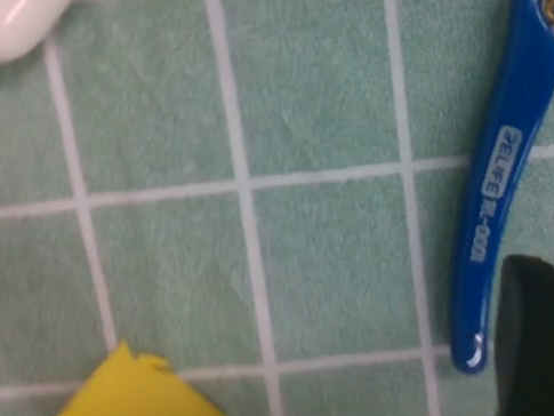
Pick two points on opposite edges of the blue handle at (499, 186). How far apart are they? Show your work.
Physical span ≈ 8.7 cm
Endpoints: (456, 366), (541, 14)
Span in pixels = √((541 − 456)² + (366 − 14)²) = 362 px
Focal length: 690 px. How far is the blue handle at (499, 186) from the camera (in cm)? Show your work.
Distance from the camera = focal length × physical span / span in pixels = 690 × 8.7 / 362 = 16.6 cm
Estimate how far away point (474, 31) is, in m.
0.158
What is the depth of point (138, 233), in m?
0.173
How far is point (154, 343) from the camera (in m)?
0.179
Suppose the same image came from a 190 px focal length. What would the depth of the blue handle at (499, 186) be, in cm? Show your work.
Distance from the camera = focal length × physical span / span in pixels = 190 × 8.7 / 362 = 4.6 cm
